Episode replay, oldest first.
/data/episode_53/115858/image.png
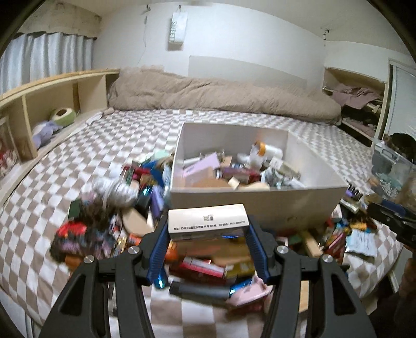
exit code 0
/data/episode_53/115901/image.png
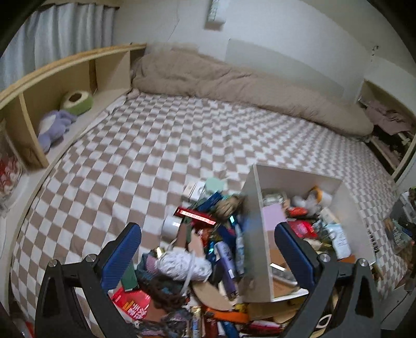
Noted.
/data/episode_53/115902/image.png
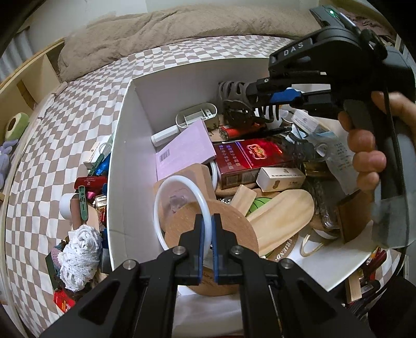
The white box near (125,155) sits 12.9 cm from the camera.
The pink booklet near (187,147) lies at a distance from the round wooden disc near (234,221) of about 10.9 cm.
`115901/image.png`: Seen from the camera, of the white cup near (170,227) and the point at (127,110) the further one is the point at (127,110).
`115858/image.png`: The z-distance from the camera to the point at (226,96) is 97.9 cm.
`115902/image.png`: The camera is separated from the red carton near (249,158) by 17.0 cm.
